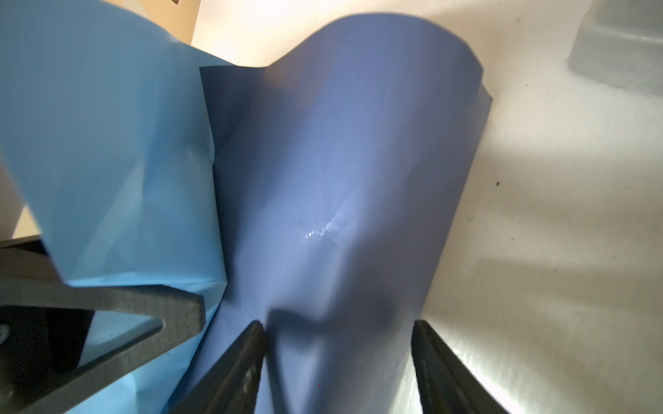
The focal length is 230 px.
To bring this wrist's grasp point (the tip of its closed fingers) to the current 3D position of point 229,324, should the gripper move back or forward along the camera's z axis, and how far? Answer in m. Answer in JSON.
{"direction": "forward", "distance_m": 0.022}

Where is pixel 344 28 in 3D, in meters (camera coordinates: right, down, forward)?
(0.002, -0.056, 0.080)

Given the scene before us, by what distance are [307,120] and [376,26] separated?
36mm

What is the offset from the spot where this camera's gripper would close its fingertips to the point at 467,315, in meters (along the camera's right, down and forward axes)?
(0.064, 0.002, 0.019)

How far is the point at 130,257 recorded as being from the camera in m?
0.09

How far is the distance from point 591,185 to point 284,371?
0.458 ft

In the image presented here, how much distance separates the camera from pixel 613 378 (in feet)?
0.27

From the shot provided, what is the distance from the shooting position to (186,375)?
0.13m

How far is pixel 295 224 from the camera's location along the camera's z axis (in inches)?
3.36

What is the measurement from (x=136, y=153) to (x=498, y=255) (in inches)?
6.28

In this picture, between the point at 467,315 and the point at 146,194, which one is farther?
the point at 467,315

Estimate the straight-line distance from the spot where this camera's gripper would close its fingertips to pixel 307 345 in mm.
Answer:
13

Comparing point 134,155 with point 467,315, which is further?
point 467,315

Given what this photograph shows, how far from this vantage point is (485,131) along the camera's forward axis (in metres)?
0.12

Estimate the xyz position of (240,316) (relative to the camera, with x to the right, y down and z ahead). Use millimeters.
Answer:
(-47, 52, 111)

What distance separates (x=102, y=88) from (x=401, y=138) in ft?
0.33

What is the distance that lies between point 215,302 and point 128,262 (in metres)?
0.05

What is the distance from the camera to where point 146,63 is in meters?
0.09

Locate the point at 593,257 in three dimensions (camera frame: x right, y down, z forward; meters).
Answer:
(0.098, 0.020, 0.089)

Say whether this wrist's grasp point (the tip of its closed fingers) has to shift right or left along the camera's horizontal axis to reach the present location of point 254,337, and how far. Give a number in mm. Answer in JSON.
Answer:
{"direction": "left", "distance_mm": 30}

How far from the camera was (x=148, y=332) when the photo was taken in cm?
9.9

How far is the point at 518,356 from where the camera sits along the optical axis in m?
0.10

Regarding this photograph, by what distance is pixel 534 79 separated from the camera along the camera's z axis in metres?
0.11

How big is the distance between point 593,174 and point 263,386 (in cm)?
15.5

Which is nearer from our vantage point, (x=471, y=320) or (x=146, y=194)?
(x=146, y=194)
